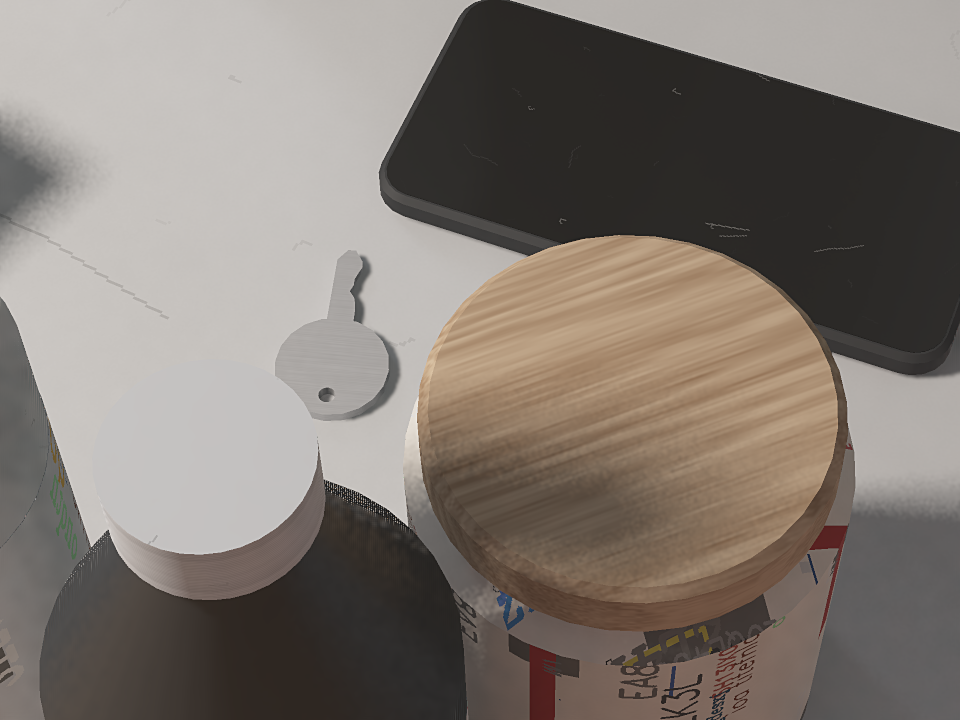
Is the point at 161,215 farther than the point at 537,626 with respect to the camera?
Yes

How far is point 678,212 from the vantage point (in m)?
0.57

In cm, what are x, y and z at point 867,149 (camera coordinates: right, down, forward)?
(9.5, -5.2, 58.4)

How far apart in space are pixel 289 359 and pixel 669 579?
6.90 inches

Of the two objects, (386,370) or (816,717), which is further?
(386,370)

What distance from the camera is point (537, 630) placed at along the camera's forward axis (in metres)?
0.42

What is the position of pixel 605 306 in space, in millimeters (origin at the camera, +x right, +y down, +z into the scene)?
(23, -10, 438)

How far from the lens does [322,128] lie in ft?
1.97

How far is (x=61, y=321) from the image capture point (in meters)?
0.57

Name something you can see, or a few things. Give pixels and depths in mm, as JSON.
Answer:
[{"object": "key", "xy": [336, 354], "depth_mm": 561}]

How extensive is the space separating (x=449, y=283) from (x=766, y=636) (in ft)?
0.57

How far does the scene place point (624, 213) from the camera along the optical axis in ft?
1.89

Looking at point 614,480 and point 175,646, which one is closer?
point 175,646

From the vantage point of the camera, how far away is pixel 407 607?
1.159 ft

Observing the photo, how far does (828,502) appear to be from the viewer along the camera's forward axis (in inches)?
16.50

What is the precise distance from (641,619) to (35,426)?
10.9 cm

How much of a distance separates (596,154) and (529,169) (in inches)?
0.67

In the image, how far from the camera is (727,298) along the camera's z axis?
1.439 ft
